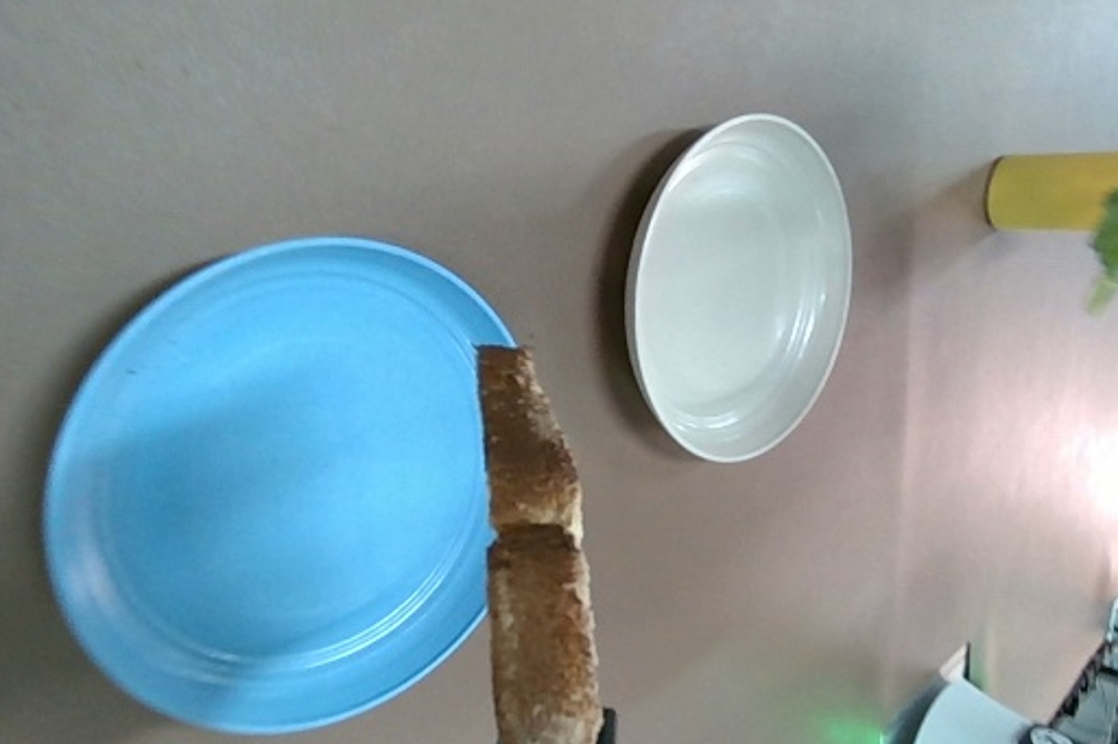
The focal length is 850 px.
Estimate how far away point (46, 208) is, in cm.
27.1
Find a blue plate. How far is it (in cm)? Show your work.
Pixel: (269, 529)
Endpoints: (245, 732), (297, 240)
Size in pixels = √((297 - 245)² + (732 - 240)²) = 495 px
Real size ≈ 19.3 cm
Distance from the camera = focal length · real size / size in pixels = 850 · 19.3 / 495 = 33.1 cm
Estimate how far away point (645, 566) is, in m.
0.526
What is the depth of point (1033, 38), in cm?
75.5
